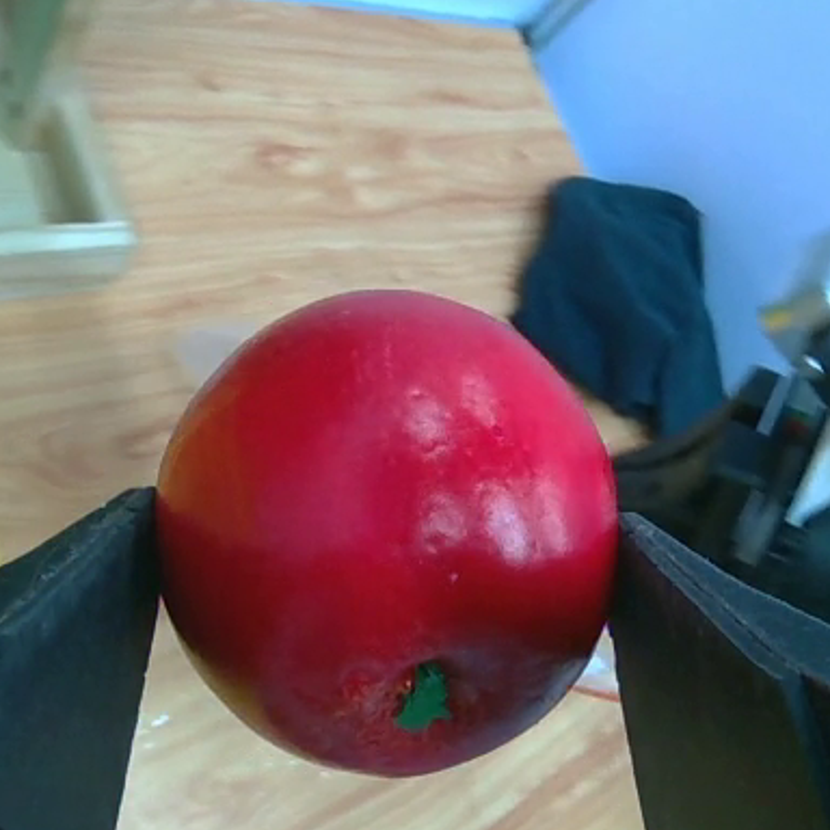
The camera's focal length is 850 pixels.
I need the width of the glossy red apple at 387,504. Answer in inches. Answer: 2.9 in.
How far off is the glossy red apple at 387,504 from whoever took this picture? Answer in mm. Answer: 112 mm.
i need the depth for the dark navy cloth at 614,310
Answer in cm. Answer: 69.8 cm.
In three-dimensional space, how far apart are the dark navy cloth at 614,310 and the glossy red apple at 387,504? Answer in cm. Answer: 62.3 cm.
